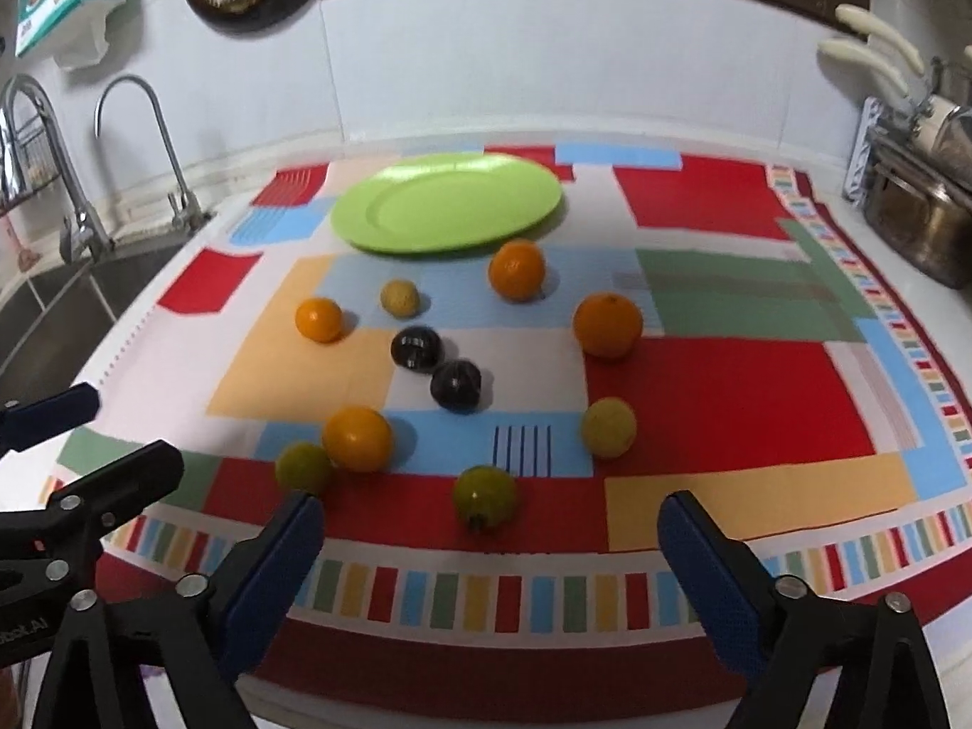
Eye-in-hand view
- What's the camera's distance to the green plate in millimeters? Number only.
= 409
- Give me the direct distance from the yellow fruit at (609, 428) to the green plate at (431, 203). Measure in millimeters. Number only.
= 307
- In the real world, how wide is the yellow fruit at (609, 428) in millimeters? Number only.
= 27
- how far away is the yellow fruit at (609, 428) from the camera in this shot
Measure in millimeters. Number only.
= 195
